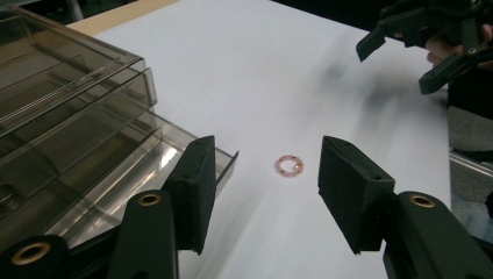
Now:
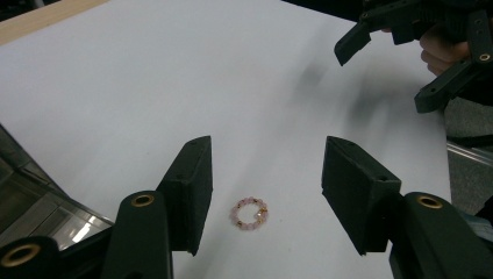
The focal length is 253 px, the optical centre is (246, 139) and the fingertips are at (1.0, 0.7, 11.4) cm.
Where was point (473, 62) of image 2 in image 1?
[464, 55]
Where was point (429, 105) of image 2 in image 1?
[430, 87]
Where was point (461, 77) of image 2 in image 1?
[454, 65]
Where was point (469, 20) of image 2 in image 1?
[461, 25]
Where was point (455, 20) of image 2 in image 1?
[452, 26]
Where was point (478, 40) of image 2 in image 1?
[468, 39]
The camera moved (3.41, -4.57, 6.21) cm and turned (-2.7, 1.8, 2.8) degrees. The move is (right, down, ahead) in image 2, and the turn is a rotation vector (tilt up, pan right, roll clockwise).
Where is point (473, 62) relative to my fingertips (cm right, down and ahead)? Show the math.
Same point in image 1: (464, 55)
Lens distortion: small
Corrected for the turn = (464, 55) rotated by (2.7, -1.8, -2.8) degrees = (450, 34)
Disparity in y = 34 - 62 = -28 px
Pixels from centre = 34 - 139 = -105 px
Depth = (focal length * move down - pixels from centre * move ahead) / disparity = (253 * (-4.57) - (-105) * 6.21) / (-28) = (-1156.21 - (-652.05)) / (-28) = -504.16 / (-28) = 18.0 cm
Right of the camera ≈ 16.3 cm
Down from the camera ≈ -5.6 cm
From the fingertips = (right, down, depth) - fingertips = (16.3, -5.6, 18.0) - (1.0, 0.7, 11.4) = (15.3, -6.3, 6.6) cm
Would closing now pinch that exact spot? no
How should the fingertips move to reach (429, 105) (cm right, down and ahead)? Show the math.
Same point in image 1: (430, 87)
Lens distortion: small
Corrected for the turn = (430, 87) rotated by (2.7, -1.8, -2.8) degrees = (417, 67)
Disparity in y = 67 - 105 = -38 px
Pixels from centre = 67 - 139 = -72 px
Depth = (focal length * move down - pixels from centre * move ahead) / disparity = (253 * (-4.57) - (-72) * 6.21) / (-38) = (-1156.21 - (-447.12)) / (-38) = -709.09 / (-38) = 18.7 cm
Right of the camera = (x - centre x) * depth / focal length = (429 - 246) * 18.7 / 253 = 13.5 cm
Down from the camera = (y - centre y) * depth / focal length = (105 - 139) * 18.7 / 253 = -2.5 cm
From the fingertips = (right, down, depth) - fingertips = (13.5, -2.5, 18.7) - (1.0, 0.7, 11.4) = (12.5, -3.2, 7.3) cm
Would closing now pinch that exact spot? no
